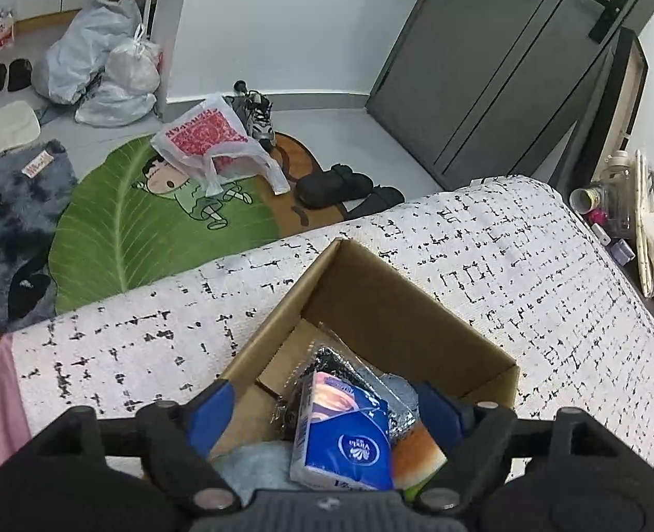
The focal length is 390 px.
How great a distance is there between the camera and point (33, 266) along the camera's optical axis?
0.662m

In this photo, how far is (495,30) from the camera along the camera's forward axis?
106.8 centimetres

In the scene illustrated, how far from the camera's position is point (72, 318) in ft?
0.766

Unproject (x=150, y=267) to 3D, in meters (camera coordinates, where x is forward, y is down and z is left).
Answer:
(0.778, -0.002, 0.383)

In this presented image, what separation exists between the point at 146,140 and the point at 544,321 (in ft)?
3.571

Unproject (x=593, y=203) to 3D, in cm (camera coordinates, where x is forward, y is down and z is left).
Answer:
(74.7, -15.9, -62.4)

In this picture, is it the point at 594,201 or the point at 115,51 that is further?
the point at 115,51

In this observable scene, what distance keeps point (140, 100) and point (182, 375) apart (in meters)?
1.074

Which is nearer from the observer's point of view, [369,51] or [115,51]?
[115,51]

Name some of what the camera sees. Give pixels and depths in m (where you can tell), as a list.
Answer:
- leaf rug (124, 228): 0.814 m
- open cardboard box (399, 306): 0.251 m
- blue tissue pack (345, 433): 0.177 m
- speckled bedspread (513, 270): 0.446 m
- crinkly dark foil bag (332, 368)
- watermelon-slice plush (418, 454): 0.209 m

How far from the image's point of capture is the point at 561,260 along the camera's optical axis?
20.13 inches

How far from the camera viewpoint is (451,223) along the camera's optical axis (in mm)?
449

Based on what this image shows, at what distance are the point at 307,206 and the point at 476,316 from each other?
734 mm

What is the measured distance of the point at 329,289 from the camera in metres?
0.270

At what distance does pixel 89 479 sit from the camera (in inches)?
2.11

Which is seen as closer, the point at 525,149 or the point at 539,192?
the point at 539,192

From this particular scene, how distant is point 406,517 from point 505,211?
0.535m

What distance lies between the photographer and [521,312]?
40.7 cm
